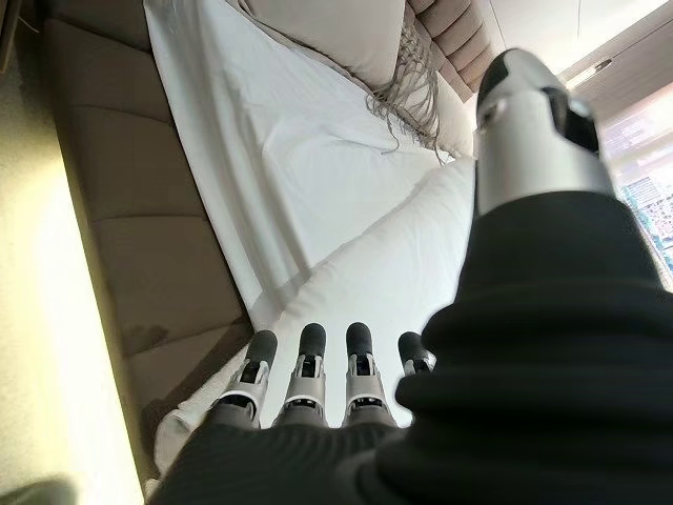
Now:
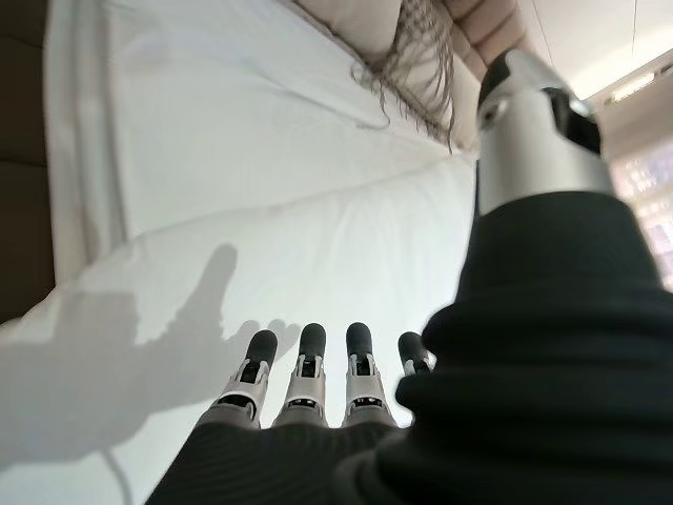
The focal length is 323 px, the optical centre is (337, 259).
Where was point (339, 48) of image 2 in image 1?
[356, 86]
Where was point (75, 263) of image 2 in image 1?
[247, 285]
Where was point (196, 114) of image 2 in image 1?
[307, 176]
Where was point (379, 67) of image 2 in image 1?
[384, 96]
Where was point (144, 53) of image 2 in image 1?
[271, 136]
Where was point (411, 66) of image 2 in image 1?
[409, 93]
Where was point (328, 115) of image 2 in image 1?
[365, 150]
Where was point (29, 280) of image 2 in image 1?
[220, 299]
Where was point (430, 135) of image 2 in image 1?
[422, 143]
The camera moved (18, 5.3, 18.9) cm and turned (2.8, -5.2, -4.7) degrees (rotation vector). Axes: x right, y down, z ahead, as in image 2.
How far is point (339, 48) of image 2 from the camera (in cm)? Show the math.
In image 1: (356, 86)
Lens distortion: small
Corrected for the turn = (356, 86) rotated by (-2.8, 5.2, 4.7) degrees = (398, 107)
Parallax in x = 398 - 339 = 59 px
Pixels from centre = 398 - 337 = 61 px
Depth = (focal length × move right - pixels from centre × move ahead) / parallax = (323 × 18 - 61 × 18.9) / 59 = (5814 - 1152.9) / 59 = 4661.1 / 59 = 79.0 cm
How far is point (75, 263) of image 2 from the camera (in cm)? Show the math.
In image 1: (247, 285)
Lens distortion: small
Corrected for the turn = (247, 285) rotated by (-2.8, 5.2, 4.7) degrees = (275, 294)
Parallax in x = 275 - 75 = 200 px
Pixels from centre = 275 - 337 = -62 px
Depth = (focal length × move right - pixels from centre × move ahead) / parallax = (323 × 18 - (-62) × 18.9) / 200 = (5814 - (-1171.8)) / 200 = 6985.8 / 200 = 34.9 cm
